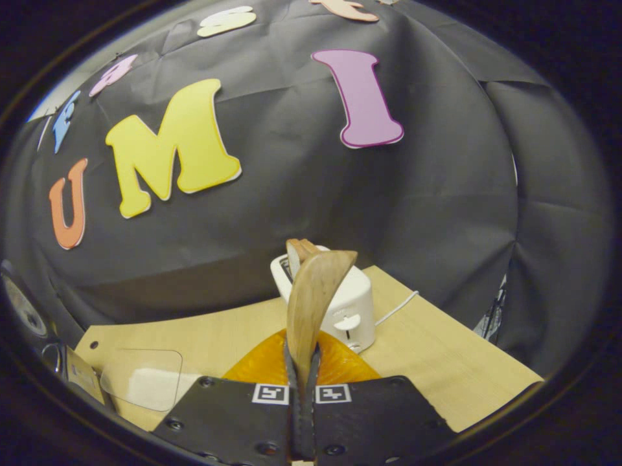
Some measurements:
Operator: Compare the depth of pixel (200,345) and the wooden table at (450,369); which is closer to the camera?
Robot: The wooden table at (450,369)
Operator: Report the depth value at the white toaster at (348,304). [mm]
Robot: Around 242mm
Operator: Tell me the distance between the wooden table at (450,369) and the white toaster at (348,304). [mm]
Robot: Around 224mm
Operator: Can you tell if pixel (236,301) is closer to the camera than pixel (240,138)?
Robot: No
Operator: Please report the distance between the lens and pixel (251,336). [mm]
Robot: Around 392mm
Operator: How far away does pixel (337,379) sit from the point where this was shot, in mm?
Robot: Around 72mm
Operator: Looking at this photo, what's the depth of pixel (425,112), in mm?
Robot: Around 392mm
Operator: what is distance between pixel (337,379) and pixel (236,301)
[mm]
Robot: Around 494mm
